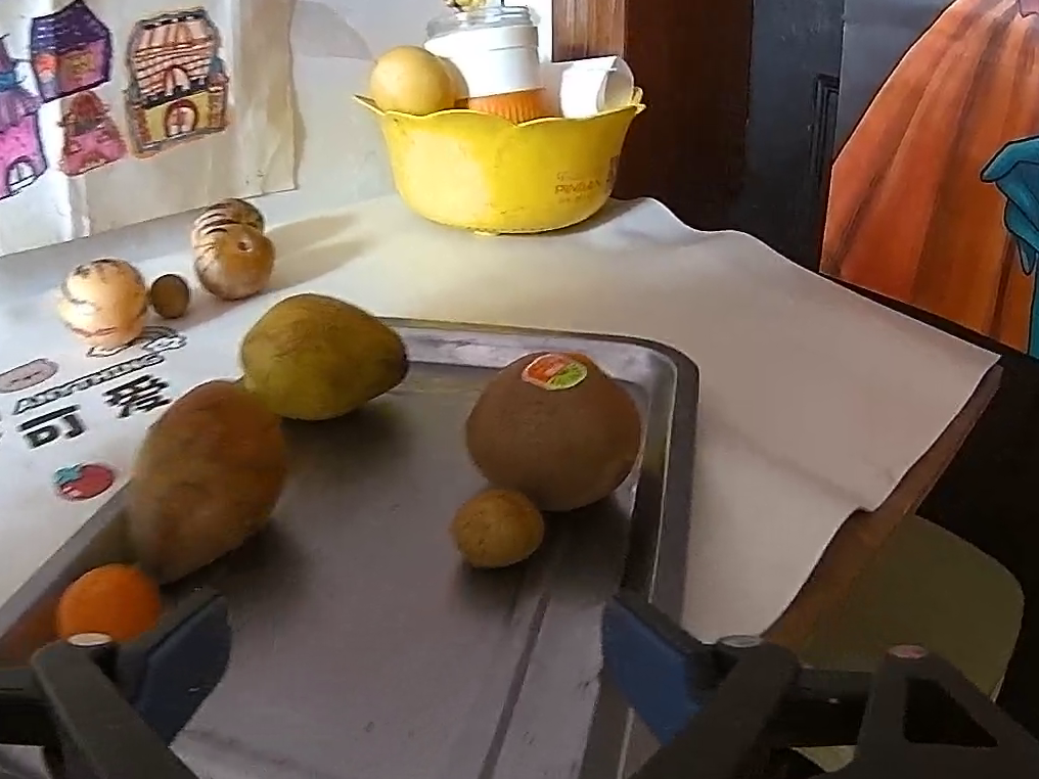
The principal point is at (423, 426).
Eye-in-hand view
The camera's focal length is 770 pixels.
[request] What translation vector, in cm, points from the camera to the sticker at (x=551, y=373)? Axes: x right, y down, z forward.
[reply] 4.6, -1.6, 25.7
